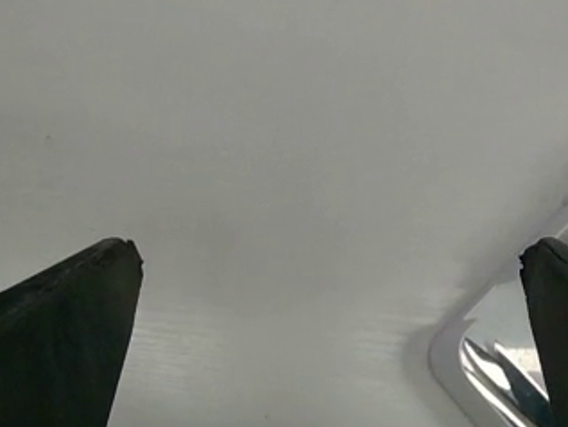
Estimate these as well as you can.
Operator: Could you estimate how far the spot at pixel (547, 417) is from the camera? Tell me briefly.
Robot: Somewhere near 14.3 inches.
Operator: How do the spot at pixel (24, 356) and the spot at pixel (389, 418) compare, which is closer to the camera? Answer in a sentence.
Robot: The spot at pixel (24, 356) is closer to the camera.
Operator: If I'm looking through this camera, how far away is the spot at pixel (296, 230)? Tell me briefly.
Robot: 14.5 inches or so.
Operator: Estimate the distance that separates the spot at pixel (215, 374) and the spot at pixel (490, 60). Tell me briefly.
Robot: roughly 9.5 inches
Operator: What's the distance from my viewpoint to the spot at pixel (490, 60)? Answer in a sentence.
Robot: I'd estimate 16.3 inches.
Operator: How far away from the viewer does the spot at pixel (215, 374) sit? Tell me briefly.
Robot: Approximately 13.5 inches.
